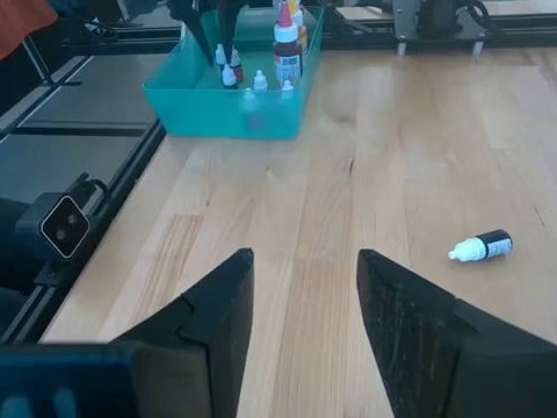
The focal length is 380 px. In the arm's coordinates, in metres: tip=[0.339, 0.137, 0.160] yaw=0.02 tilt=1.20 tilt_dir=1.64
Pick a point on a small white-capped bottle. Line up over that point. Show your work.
Small white-capped bottle: at (490, 244)
Spot straight below the gripper: below the image
Offset right in the image: about 0.143 m
Offset up in the image: about 0.130 m
Image right, in the arm's axes = (cos(yaw), sin(yaw)) = (cos(0.02), sin(0.02)) = (1.000, 0.020)
Image up, in the arm's axes = (-sin(yaw), cos(yaw)) = (-0.020, 1.000)
Move = offset right * image right + offset up * image up = 0.143 * (1.000, 0.020) + 0.130 * (-0.020, 1.000) = (0.140, 0.133) m
Goal = tip + move = (0.339, 0.137) + (0.140, 0.133) = (0.479, 0.270) m
Length of the move = sqrt(0.140^2 + 0.133^2) = 0.193 m
Lined up before moving (within 0.02 m)? 0.193 >= 0.02, so no
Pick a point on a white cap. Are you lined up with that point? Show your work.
White cap: at (260, 81)
Spot straight below the gripper: below the image
Offset right in the image: about -0.041 m
Offset up in the image: about 0.378 m
Image right, in the arm's axes = (cos(yaw), sin(yaw)) = (cos(0.02), sin(0.02)) = (1.000, 0.020)
Image up, in the arm's axes = (-sin(yaw), cos(yaw)) = (-0.020, 1.000)
Move = offset right * image right + offset up * image up = -0.041 * (1.000, 0.020) + 0.378 * (-0.020, 1.000) = (-0.049, 0.377) m
Goal = tip + move = (0.339, 0.137) + (-0.049, 0.377) = (0.290, 0.514) m
Length of the move = sqrt((-0.049)^2 + 0.377^2) = 0.380 m
Lined up (within 0.02 m)? 0.380 >= 0.02, so no
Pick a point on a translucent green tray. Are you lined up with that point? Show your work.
Translucent green tray: at (201, 109)
Spot straight below the gripper: below the image
Offset right in the image: about -0.108 m
Offset up in the image: about 0.324 m
Image right, in the arm's axes = (cos(yaw), sin(yaw)) = (cos(0.02), sin(0.02)) = (1.000, 0.020)
Image up, in the arm's axes = (-sin(yaw), cos(yaw)) = (-0.020, 1.000)
Move = offset right * image right + offset up * image up = -0.108 * (1.000, 0.020) + 0.324 * (-0.020, 1.000) = (-0.114, 0.322) m
Goal = tip + move = (0.339, 0.137) + (-0.114, 0.322) = (0.225, 0.459) m
Length of the move = sqrt((-0.114)^2 + 0.322^2) = 0.342 m
Lined up (within 0.02 m)? 0.342 >= 0.02, so no
